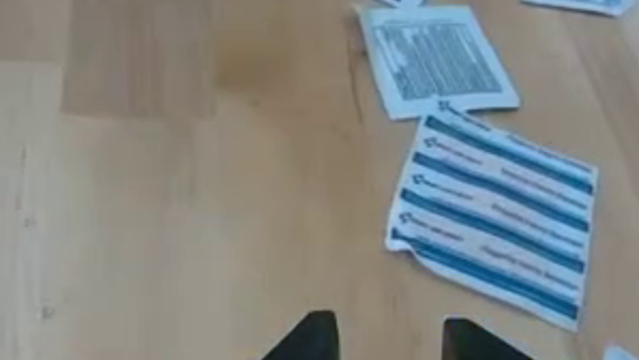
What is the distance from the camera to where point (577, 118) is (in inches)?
9.41

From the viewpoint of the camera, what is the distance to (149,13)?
0.228 meters

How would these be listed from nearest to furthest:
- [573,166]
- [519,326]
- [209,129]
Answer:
[519,326], [209,129], [573,166]

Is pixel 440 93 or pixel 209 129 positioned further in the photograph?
pixel 440 93

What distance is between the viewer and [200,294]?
0.173 m

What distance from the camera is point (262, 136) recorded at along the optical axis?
207 millimetres

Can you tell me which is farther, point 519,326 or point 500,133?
point 500,133

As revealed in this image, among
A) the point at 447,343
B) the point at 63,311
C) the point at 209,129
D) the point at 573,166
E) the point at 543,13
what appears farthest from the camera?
the point at 543,13

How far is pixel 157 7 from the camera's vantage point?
9.10 inches

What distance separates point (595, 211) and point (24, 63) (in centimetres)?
17.8

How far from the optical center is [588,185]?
22.1 cm

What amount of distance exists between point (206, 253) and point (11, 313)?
0.048 m

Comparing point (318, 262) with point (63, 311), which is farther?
point (318, 262)

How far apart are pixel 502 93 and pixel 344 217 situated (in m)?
0.080

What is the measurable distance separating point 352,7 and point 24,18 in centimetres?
10.8

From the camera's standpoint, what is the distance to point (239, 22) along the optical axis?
234 mm

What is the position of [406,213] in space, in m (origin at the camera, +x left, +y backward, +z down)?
(-0.025, -0.199, 0.010)

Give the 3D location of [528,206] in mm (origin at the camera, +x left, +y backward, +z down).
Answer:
(-64, -210, 8)

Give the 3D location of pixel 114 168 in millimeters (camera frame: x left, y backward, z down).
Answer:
(55, -191, -3)

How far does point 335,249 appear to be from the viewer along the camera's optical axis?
0.188 meters

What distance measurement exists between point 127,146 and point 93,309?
5.0 centimetres

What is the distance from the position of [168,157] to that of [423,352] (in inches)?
3.45

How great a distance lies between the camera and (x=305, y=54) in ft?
0.758
